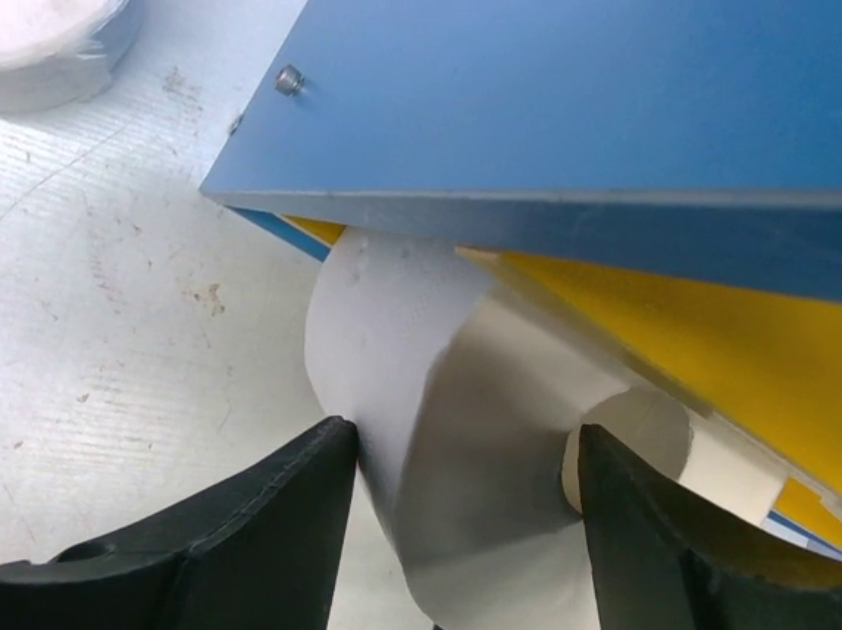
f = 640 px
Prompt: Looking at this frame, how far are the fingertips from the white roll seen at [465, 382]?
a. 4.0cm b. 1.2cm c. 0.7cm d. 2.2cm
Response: a.

